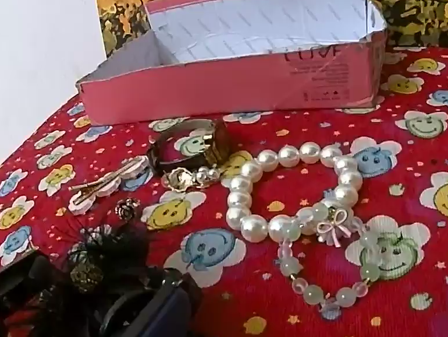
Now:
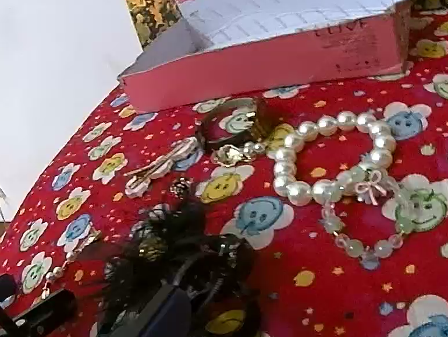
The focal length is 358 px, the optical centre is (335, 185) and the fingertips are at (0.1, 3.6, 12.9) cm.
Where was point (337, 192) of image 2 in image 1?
[296, 229]
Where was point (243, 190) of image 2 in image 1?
[192, 220]
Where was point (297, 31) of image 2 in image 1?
[266, 53]
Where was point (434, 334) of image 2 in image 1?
out of view
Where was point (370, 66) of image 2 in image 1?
[339, 97]
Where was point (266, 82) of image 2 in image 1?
[229, 105]
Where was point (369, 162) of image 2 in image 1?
[333, 199]
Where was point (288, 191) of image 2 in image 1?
[241, 225]
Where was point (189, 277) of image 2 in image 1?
[126, 313]
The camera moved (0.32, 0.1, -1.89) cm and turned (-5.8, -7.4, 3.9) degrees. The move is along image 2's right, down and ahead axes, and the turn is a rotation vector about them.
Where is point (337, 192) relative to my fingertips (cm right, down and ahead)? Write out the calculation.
Same point in image 1: (296, 229)
Lens distortion: small
Corrected for the turn = (296, 229) rotated by (5.8, 7.4, -3.9) degrees = (344, 193)
Parallax in x = 344 - 337 = 7 px, too small to triangulate
Estimated depth ≈ 18.1 cm
Right of the camera = (x - centre x) × depth / focal length = (337 - 335) × 18.1 / 358 = 0.1 cm
Down from the camera = (y - centre y) × depth / focal length = (192 - 185) × 18.1 / 358 = 0.4 cm
From the fingertips = (right, down, depth) - fingertips = (0.1, 0.4, 18.1) - (0.1, 3.6, 12.9) = (0.0, -3.2, 5.2) cm
Between the fingers? no
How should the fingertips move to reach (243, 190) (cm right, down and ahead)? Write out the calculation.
Same point in image 1: (192, 220)
Lens distortion: small
Corrected for the turn = (192, 220) rotated by (5.8, 7.4, -3.9) degrees = (245, 191)
Parallax in x = 245 - 243 = 2 px, too small to triangulate
Estimated depth ≈ 21.2 cm
Right of the camera ≈ -5.6 cm
Down from the camera ≈ 0.4 cm
From the fingertips = (right, down, depth) - fingertips = (-5.6, 0.4, 21.2) - (0.1, 3.6, 12.9) = (-5.7, -3.2, 8.3) cm
Between the fingers? no
